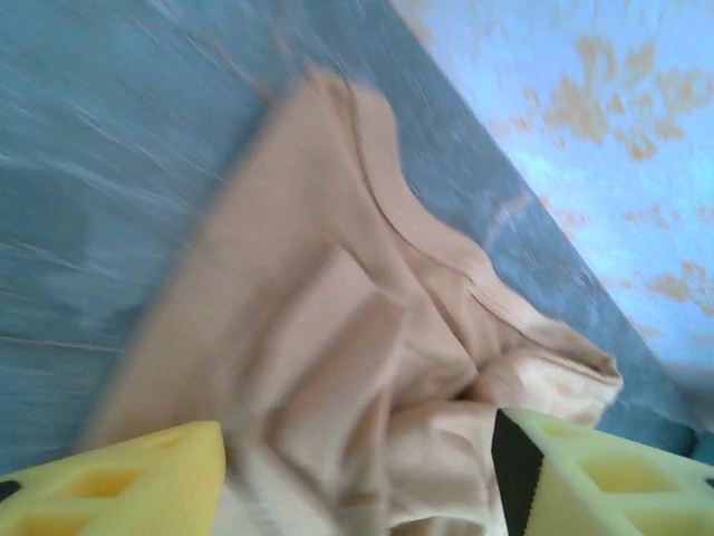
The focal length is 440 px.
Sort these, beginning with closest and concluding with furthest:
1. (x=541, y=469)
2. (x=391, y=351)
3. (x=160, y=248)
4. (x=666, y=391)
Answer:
(x=541, y=469), (x=160, y=248), (x=391, y=351), (x=666, y=391)

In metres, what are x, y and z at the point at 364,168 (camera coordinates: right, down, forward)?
(0.004, -0.029, 0.128)

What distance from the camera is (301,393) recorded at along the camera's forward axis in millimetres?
113

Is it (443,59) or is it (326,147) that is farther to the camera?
(443,59)

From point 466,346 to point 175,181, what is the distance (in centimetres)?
11.0

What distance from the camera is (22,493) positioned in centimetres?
6.1

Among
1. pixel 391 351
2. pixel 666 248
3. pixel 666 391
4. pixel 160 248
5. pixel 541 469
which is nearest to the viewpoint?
pixel 541 469

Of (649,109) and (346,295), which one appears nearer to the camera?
(346,295)

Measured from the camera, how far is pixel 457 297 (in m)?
0.155

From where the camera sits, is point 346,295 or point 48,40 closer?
point 48,40

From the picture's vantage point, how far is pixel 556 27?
0.435 ft

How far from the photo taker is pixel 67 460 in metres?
0.068

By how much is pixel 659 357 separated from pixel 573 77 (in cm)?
25.2

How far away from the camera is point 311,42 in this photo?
115 millimetres

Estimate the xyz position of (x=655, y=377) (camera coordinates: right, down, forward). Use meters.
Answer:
(0.211, 0.076, 0.302)

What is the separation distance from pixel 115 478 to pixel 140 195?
5.5 cm

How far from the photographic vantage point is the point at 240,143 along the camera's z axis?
0.105 metres

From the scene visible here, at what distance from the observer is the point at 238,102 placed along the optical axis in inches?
4.10

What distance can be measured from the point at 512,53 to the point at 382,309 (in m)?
0.098

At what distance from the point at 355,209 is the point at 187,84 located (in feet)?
0.176

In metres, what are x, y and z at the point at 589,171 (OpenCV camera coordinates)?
(0.099, -0.041, 0.181)

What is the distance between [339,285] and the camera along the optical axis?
0.121 m

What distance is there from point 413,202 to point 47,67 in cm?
9.9
